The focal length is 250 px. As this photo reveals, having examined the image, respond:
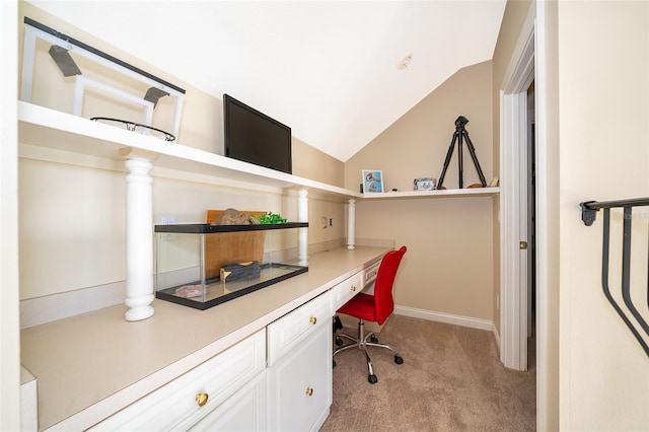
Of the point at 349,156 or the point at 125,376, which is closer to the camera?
the point at 125,376

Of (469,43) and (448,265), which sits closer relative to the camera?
(469,43)

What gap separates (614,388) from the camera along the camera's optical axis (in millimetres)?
818

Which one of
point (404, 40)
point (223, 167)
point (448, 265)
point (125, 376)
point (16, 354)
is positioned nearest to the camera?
point (16, 354)

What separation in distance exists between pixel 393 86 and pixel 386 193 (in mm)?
1004

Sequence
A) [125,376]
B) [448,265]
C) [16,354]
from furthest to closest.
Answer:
[448,265]
[125,376]
[16,354]

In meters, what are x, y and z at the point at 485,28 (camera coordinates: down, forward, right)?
(-1.55, 2.06, 1.33)

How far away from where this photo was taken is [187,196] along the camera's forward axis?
4.16 feet

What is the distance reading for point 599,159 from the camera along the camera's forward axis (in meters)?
0.84

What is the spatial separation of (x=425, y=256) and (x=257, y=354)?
2.31 m

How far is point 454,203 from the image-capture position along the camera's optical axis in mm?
2600

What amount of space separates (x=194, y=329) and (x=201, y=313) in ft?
0.42

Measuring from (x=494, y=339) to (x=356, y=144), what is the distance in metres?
2.38

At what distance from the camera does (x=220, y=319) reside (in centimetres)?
85

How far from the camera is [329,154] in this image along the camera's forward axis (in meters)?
2.71

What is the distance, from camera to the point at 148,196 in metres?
0.86

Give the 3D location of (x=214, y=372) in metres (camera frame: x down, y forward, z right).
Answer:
(0.45, 0.72, -0.32)

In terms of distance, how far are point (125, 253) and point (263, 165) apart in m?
0.80

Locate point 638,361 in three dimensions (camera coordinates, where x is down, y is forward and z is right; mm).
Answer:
(471, 804, 1015)

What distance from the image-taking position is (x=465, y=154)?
2.52 meters

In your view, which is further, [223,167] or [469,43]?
[469,43]

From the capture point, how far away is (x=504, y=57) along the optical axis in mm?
1897

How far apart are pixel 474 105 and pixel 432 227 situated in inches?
50.8
